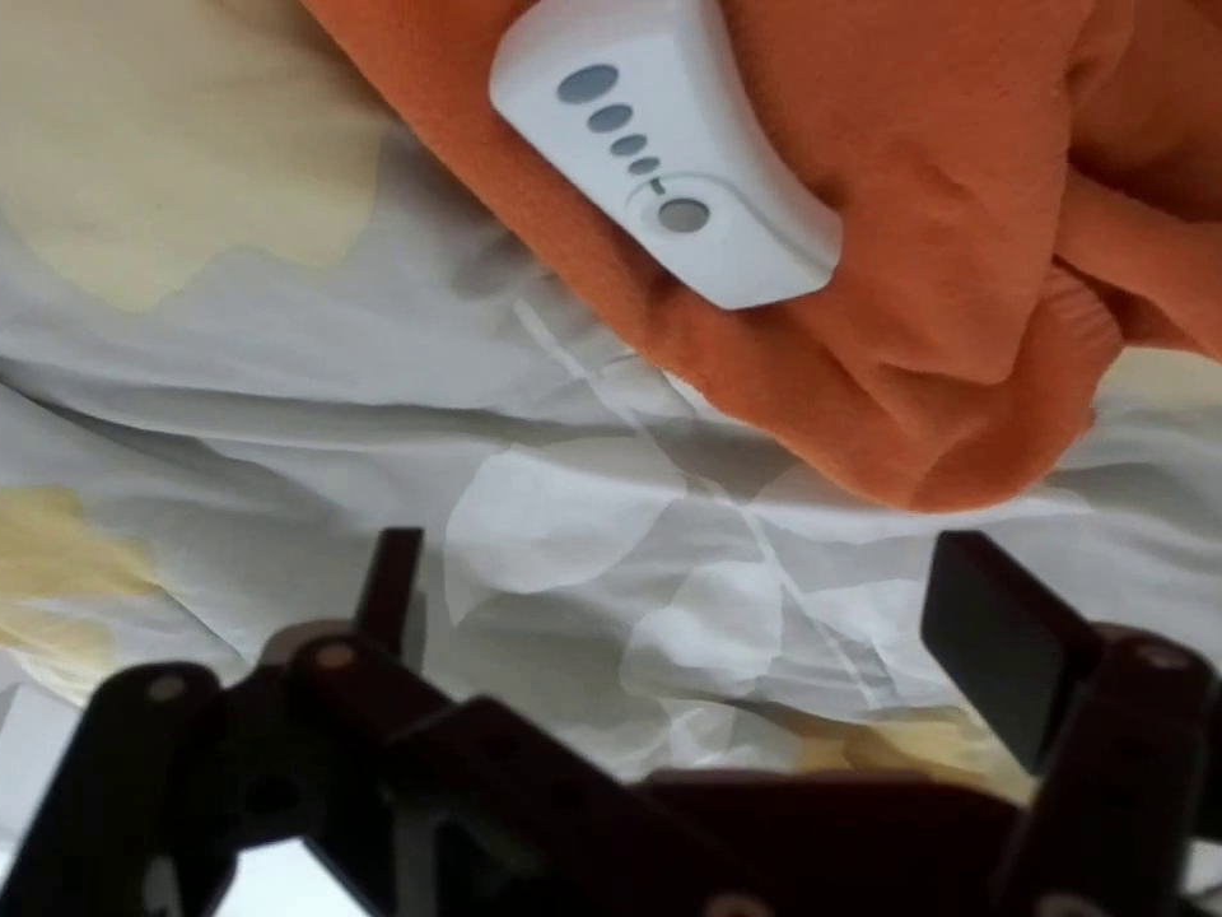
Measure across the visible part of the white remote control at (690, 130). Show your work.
True span ≈ 5.3 cm
Endpoints: (610, 218), (739, 78)
Apparent span = √((739 - 610)² + (218 - 78)²) = 190 px
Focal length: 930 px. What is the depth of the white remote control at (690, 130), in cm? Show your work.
Depth = focal length · true span / apparent span = 930 · 5.3 / 190 = 25.9 cm
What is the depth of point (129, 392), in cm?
37.4
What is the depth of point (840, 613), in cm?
53.4
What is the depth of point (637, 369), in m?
0.392
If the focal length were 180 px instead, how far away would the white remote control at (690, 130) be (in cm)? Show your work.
Depth = focal length · true span / apparent span = 180 · 5.3 / 190 = 5.0 cm
